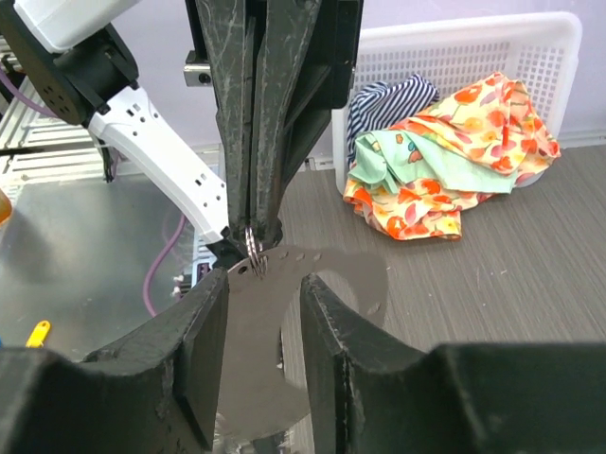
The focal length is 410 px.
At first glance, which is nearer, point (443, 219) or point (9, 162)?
point (443, 219)

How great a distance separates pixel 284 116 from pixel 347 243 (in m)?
0.52

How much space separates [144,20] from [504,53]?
0.56 metres

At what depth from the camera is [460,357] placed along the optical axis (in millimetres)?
35

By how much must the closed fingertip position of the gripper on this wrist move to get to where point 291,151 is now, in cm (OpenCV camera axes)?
(1.0, -5.1, 2.3)

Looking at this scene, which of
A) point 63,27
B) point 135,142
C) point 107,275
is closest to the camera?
point 63,27

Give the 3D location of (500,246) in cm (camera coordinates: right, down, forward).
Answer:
(30.1, 3.0, 65.1)

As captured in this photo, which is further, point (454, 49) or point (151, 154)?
point (454, 49)

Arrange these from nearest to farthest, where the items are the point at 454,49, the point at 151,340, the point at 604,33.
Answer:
1. the point at 151,340
2. the point at 454,49
3. the point at 604,33

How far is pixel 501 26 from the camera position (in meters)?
0.59

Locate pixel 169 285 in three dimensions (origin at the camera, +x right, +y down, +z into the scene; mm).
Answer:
(-204, 88, 606)

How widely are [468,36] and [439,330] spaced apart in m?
0.42

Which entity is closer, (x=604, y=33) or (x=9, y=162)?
(x=604, y=33)

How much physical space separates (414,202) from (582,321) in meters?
0.27

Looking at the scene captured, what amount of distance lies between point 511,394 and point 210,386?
84mm

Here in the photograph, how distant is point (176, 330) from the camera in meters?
0.09

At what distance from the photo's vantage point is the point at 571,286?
609mm

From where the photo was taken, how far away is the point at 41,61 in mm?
362

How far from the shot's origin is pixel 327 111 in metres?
0.18

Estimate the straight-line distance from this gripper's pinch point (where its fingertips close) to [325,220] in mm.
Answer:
537

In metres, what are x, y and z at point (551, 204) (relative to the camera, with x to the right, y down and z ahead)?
(0.405, -0.036, 0.701)

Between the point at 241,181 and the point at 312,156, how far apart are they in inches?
26.82

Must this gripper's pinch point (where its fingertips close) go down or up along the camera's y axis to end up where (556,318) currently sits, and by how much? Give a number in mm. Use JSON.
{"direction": "down", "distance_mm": 104}

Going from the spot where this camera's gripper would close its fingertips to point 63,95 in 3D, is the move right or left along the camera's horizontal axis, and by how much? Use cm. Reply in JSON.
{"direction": "left", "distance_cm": 21.9}

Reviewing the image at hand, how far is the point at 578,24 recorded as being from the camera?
0.59 metres

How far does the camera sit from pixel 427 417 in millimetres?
39

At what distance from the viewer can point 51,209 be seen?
2.293ft
